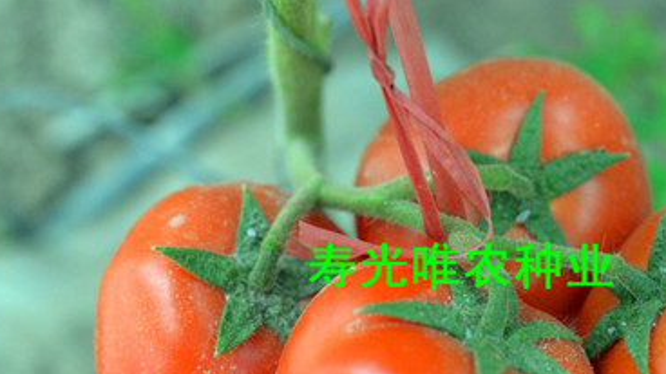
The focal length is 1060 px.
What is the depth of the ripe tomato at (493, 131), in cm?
27.9
